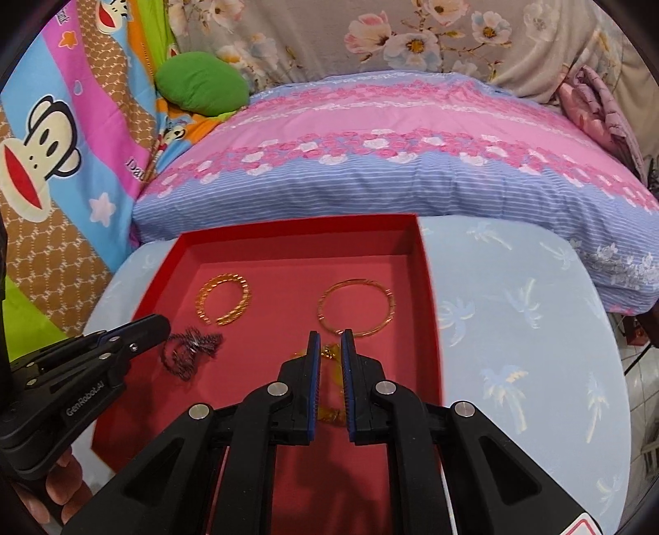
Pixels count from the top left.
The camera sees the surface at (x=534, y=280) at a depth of 18.5 centimeters.
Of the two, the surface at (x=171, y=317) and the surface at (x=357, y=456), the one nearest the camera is the surface at (x=357, y=456).
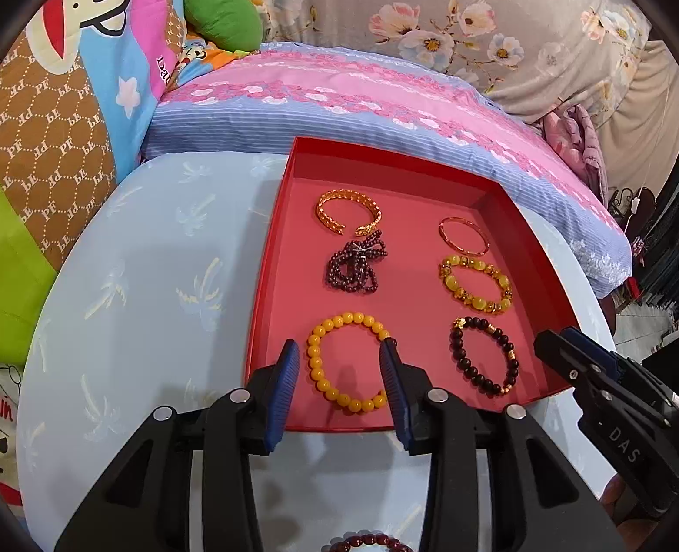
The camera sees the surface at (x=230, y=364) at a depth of 14.5 centimeters.
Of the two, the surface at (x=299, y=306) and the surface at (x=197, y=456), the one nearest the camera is the surface at (x=197, y=456).
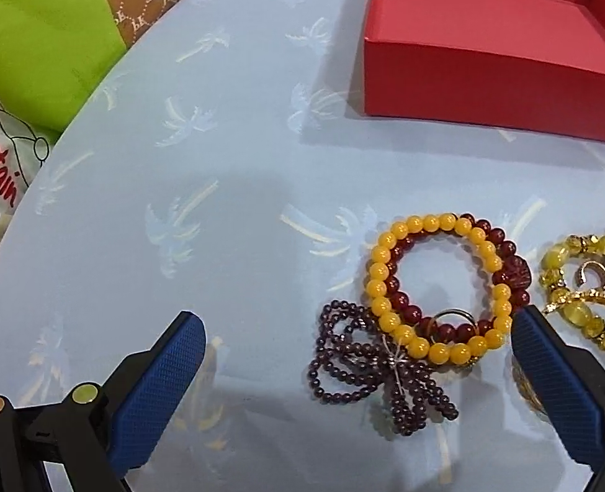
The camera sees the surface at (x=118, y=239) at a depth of 18.0 centimeters.
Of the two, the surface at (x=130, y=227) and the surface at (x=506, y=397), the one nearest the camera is the surface at (x=506, y=397).
